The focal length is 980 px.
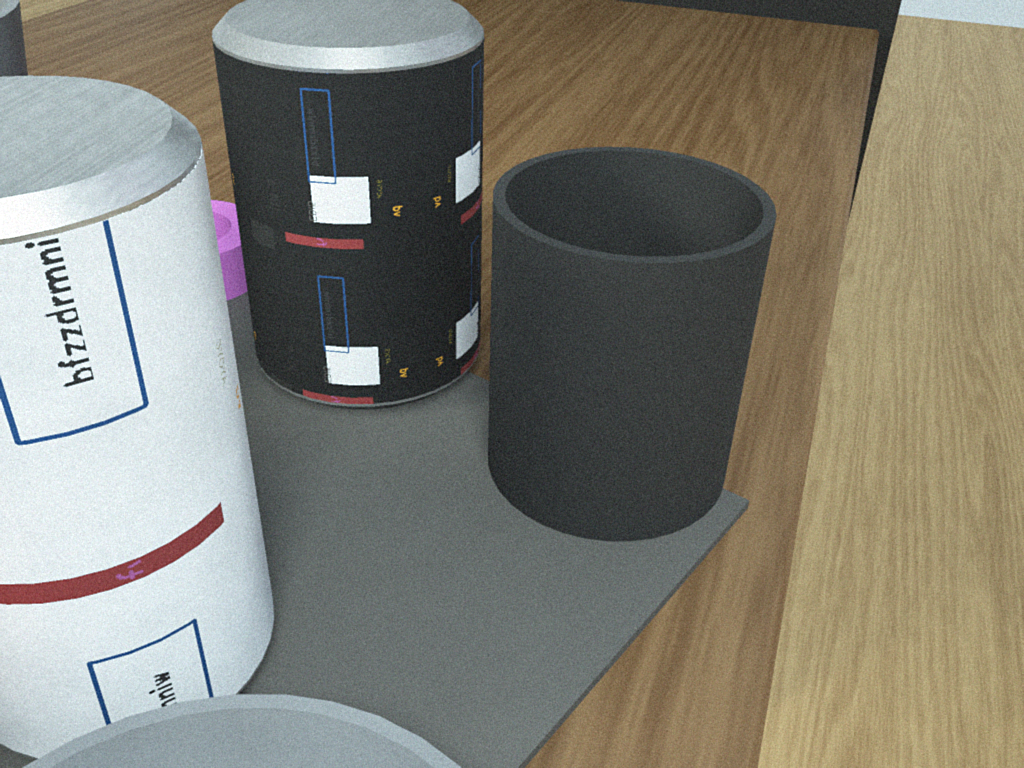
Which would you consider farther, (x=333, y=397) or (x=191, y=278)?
(x=333, y=397)

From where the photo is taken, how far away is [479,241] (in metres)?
0.301

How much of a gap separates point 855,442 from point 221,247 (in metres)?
1.477

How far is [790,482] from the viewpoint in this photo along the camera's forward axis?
11.25 inches

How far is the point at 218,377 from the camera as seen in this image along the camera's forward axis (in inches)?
6.97

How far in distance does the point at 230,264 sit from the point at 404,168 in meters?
0.118

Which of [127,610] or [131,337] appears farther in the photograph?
[127,610]

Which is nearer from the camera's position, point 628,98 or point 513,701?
point 513,701

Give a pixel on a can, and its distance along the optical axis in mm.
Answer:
[357,191], 259 mm

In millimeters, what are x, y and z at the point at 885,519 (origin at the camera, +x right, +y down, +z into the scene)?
(569, 206, 1494)

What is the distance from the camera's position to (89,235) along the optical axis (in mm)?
141

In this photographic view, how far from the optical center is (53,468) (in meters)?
0.156

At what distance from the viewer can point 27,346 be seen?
0.144 metres

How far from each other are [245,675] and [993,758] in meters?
1.190

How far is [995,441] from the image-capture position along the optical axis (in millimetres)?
1666

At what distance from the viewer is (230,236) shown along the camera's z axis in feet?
1.174

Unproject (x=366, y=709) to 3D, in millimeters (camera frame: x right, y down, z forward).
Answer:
(-32, 71, 213)

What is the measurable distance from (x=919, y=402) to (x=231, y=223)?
162.3 cm
